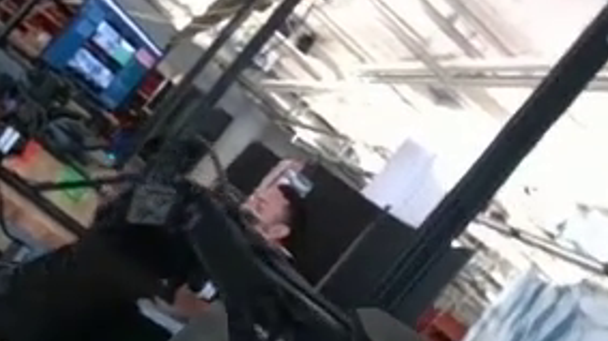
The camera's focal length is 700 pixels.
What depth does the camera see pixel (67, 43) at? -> 9.7 feet.
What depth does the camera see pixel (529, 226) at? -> 15.9 feet.
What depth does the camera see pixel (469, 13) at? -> 14.3 feet.
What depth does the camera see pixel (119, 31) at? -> 10.2 feet.
